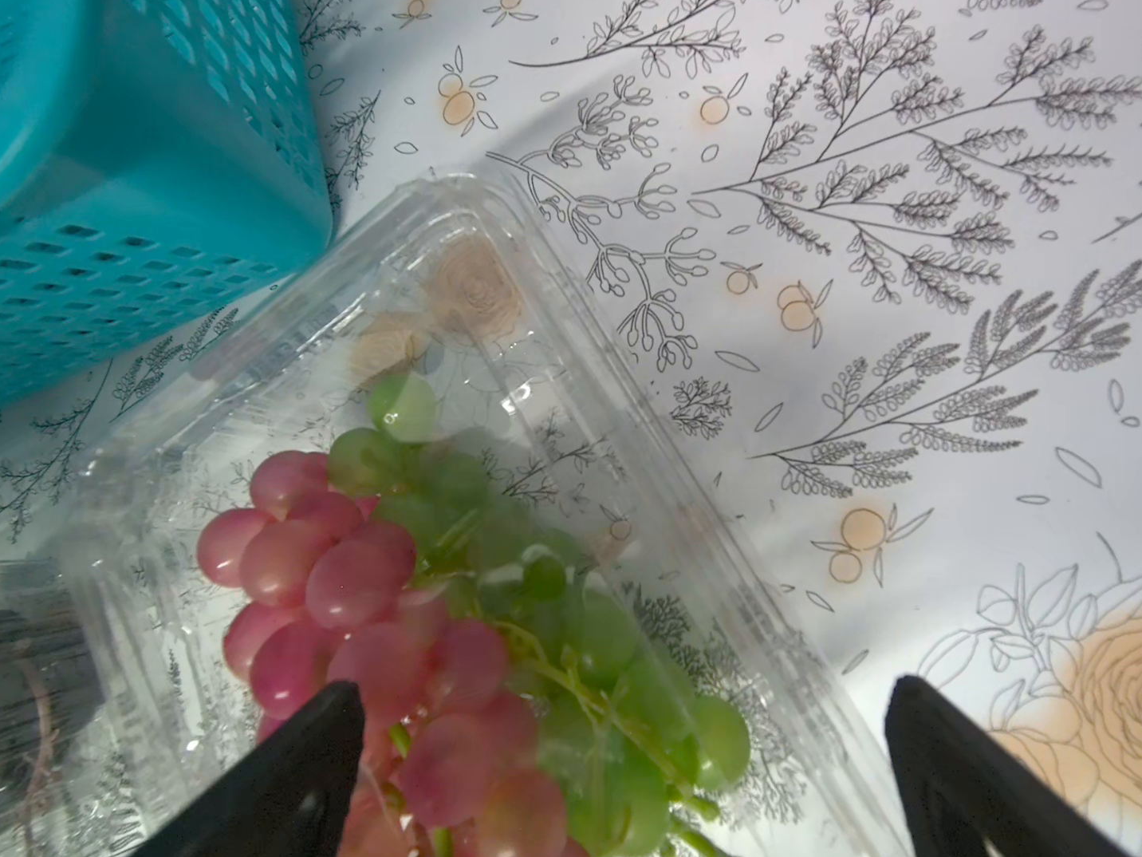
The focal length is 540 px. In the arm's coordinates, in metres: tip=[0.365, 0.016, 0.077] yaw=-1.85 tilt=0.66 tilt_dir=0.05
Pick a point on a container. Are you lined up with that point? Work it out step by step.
Container: at (443, 298)
Going straight down, the gripper lands at: (675, 624)
Gap right in the image ~ -0.081 m
Gap up in the image ~ 0.098 m
Image right, in the arm's axes = (cos(yaw), sin(yaw)) = (cos(-1.85), sin(-1.85)) = (-0.276, -0.961)
Image up, in the arm's axes = (-sin(yaw), cos(yaw)) = (0.961, -0.276)
Move = gap right * image right + gap up * image up = -0.081 * (-0.276, -0.961) + 0.098 * (0.961, -0.276) = (0.117, 0.051) m
Goal = tip + move = (0.365, 0.016) + (0.117, 0.051) = (0.482, 0.067) m
Length of the move = sqrt(0.117**2 + 0.051**2) = 0.128 m
Lined up (within 0.02 m)? 0.128 >= 0.02, so no
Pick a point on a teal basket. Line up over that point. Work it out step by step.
Teal basket: at (87, 165)
Going straight down, the gripper lands at: (675, 624)
Gap right in the image ~ -0.117 m
Gap up in the image ~ 0.101 m
Image right, in the arm's axes = (cos(yaw), sin(yaw)) = (cos(-1.85), sin(-1.85)) = (-0.276, -0.961)
Image up, in the arm's axes = (-sin(yaw), cos(yaw)) = (0.961, -0.276)
Move = gap right * image right + gap up * image up = -0.117 * (-0.276, -0.961) + 0.101 * (0.961, -0.276) = (0.129, 0.085) m
Goal = tip + move = (0.365, 0.016) + (0.129, 0.085) = (0.494, 0.101) m
Length of the move = sqrt(0.129**2 + 0.085**2) = 0.154 m
Already lined up (within 0.02 m)? 0.154 >= 0.02, so no
